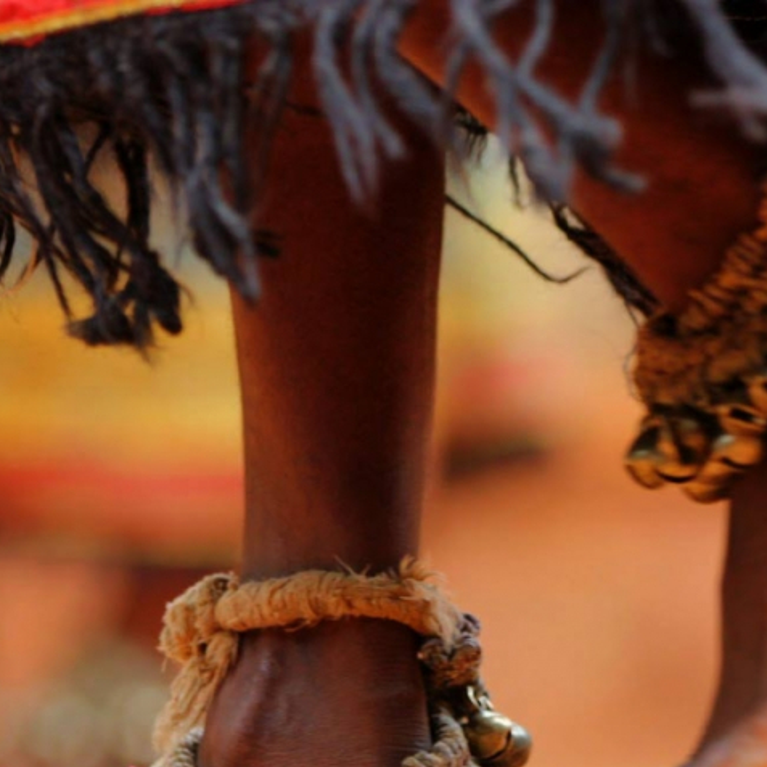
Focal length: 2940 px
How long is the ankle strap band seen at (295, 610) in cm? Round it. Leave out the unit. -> 9
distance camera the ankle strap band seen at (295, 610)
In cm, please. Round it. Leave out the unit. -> 90
